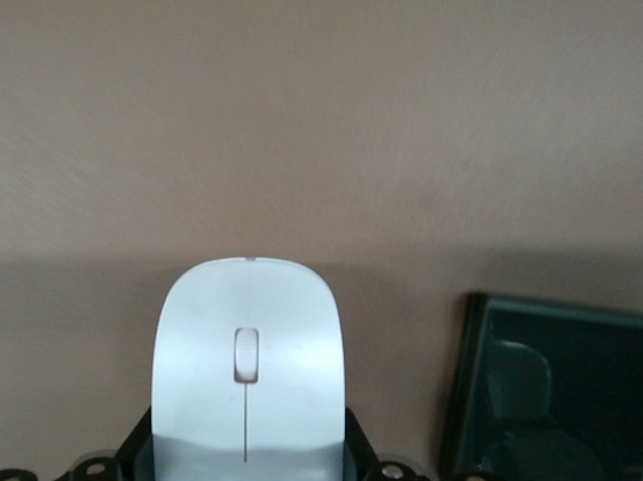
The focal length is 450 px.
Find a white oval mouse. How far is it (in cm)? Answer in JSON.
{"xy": [249, 380], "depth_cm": 13.7}
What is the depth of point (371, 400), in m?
0.174
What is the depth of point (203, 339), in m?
0.138
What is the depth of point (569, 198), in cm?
16.4
